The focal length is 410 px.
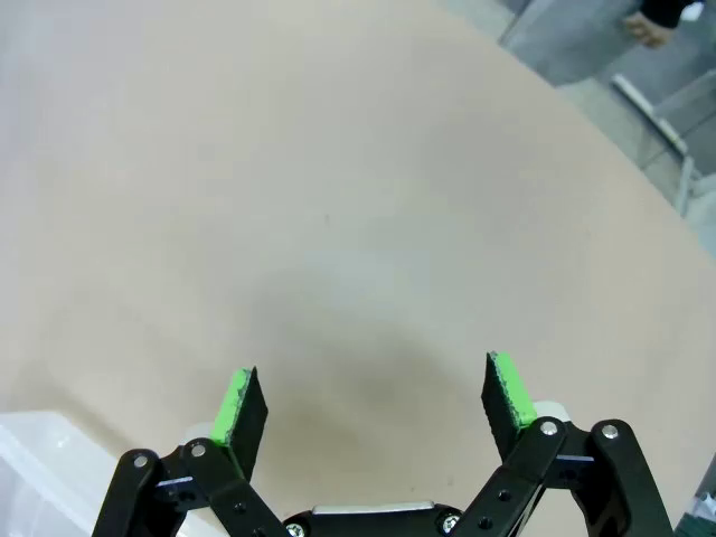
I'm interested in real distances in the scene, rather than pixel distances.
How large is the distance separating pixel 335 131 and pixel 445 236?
9.6 centimetres

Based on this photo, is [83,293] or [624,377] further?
[624,377]

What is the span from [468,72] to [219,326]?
0.792 ft

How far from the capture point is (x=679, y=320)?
10.52 inches

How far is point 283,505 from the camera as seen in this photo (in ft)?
0.71

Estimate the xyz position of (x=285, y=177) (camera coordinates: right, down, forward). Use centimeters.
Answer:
(-4.4, -6.0, 23.7)

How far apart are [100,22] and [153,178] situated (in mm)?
165

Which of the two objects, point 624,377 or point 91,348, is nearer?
point 91,348

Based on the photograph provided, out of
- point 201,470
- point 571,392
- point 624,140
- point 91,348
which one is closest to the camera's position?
point 201,470

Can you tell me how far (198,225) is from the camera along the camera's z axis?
228 millimetres

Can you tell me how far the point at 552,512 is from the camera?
0.772 ft

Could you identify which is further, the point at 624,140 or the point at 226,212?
the point at 624,140

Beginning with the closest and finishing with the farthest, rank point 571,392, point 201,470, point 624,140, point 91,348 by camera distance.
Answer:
point 201,470 → point 91,348 → point 571,392 → point 624,140

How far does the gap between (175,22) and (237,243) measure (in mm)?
184

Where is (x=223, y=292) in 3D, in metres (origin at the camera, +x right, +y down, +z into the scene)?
(-0.078, 0.009, 0.226)

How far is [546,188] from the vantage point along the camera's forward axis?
0.26 metres

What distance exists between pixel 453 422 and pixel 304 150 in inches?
7.53

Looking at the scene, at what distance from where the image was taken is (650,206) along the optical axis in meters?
0.27

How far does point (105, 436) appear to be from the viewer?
8.14 inches

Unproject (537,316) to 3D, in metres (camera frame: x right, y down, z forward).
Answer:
(0.118, 0.026, 0.249)

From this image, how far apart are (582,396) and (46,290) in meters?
0.37

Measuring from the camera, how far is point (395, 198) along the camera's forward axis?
0.802ft

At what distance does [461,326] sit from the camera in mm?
241
